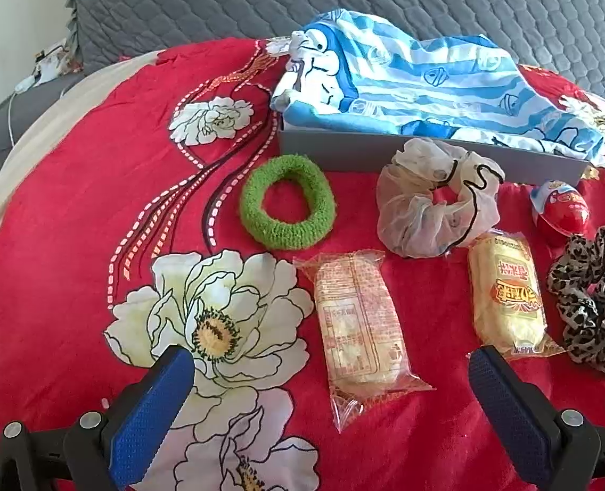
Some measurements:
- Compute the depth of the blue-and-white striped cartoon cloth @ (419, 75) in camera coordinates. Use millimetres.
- approx. 375 mm
